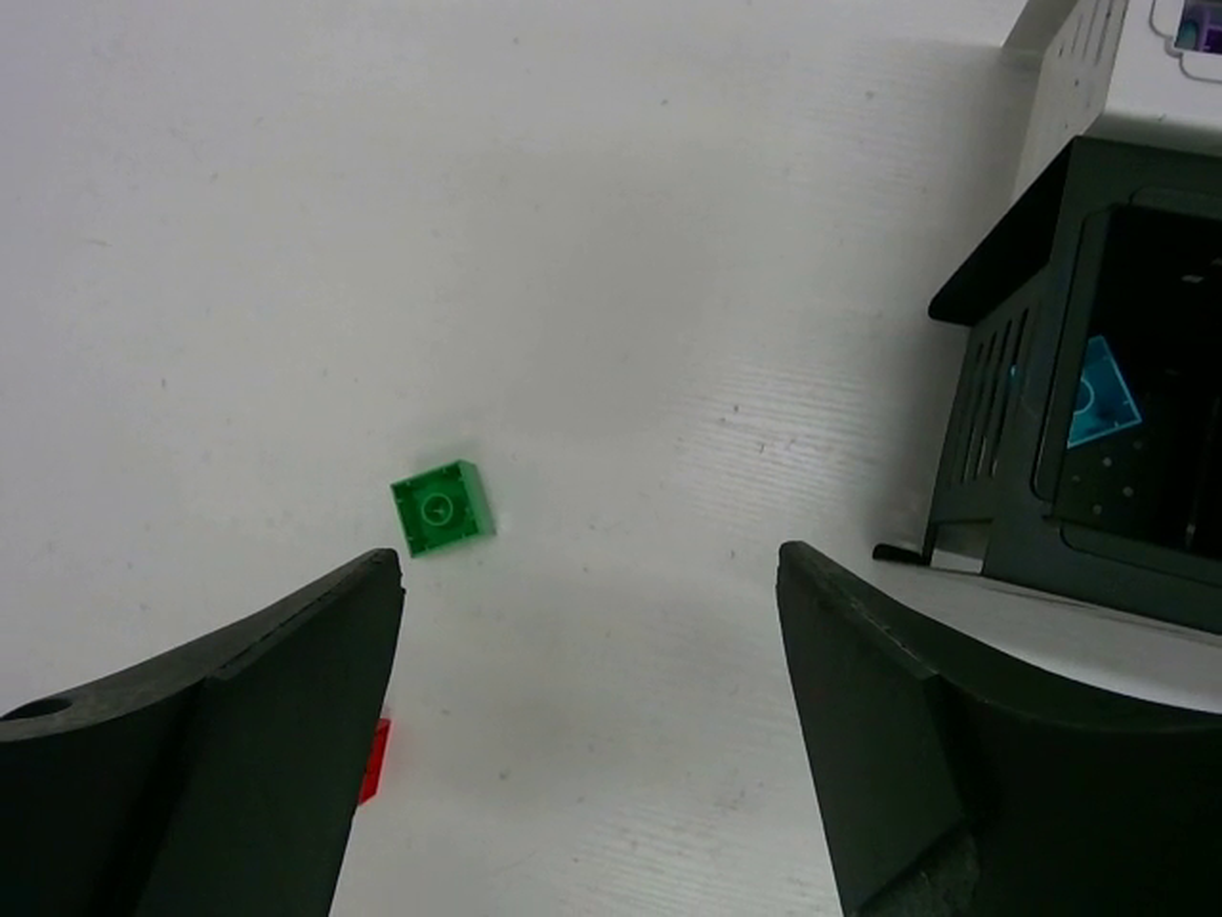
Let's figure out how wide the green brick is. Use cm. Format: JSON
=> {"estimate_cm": 3.5}
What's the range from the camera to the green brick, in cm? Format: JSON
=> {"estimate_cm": 30.7}
